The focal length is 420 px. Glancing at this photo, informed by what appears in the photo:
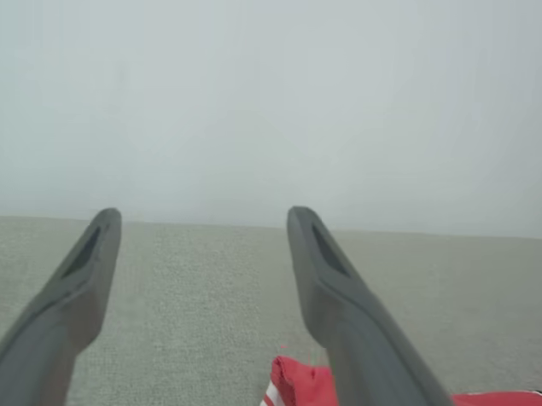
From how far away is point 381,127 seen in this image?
66.8 centimetres

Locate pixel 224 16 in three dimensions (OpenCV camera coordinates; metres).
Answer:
(-0.060, -0.243, 0.541)

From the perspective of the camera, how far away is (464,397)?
11.16 inches

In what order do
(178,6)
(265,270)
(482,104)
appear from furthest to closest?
1. (482,104)
2. (178,6)
3. (265,270)

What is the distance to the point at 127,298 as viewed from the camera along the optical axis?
31.6 centimetres

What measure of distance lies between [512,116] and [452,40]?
0.570 ft

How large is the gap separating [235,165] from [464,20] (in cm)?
37.9

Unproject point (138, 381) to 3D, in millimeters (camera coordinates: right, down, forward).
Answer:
(-82, 113, 251)

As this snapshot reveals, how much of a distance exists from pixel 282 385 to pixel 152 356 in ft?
0.29

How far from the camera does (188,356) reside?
0.909ft

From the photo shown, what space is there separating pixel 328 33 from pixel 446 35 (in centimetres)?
17.6

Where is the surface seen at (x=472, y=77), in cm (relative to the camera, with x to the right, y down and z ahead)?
(29.5, -18.7, 67.3)

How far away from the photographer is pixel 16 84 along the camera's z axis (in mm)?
500

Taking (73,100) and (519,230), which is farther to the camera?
(519,230)

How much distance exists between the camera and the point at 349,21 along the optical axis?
0.59 m

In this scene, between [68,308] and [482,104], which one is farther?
[482,104]

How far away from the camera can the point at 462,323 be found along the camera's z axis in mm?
386

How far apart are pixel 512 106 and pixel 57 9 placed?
681mm

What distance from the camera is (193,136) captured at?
593 mm

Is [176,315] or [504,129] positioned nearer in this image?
[176,315]

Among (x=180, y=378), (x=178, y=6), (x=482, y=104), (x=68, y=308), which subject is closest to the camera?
(x=68, y=308)

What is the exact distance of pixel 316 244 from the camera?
9.7cm

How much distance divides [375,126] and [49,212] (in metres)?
0.51
